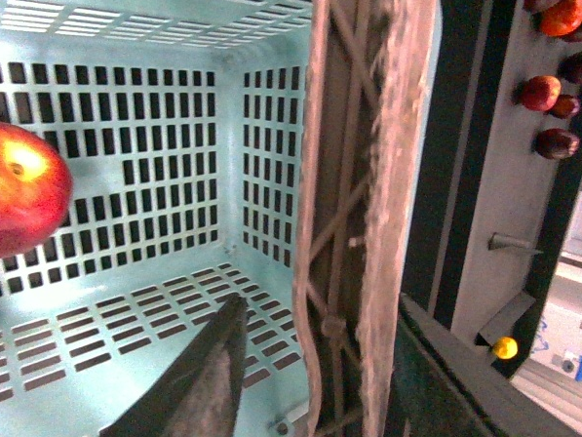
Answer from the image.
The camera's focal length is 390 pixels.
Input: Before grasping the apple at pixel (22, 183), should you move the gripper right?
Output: no
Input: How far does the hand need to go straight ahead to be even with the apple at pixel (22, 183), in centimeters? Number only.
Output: 12.0
